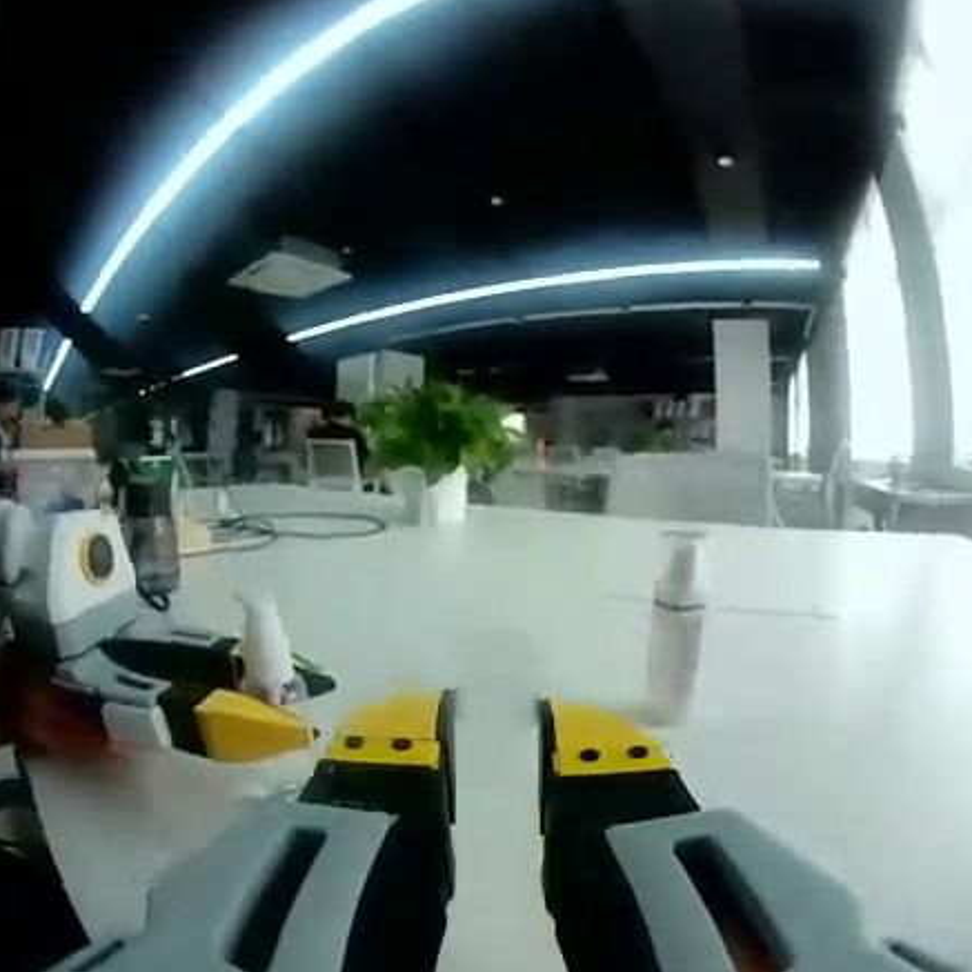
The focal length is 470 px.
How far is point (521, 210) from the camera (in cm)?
308.6
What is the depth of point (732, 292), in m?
4.290
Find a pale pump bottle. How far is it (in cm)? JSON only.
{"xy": [677, 612], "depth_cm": 26.2}
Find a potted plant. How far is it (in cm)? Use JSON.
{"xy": [434, 434], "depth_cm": 94.6}
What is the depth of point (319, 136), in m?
2.104
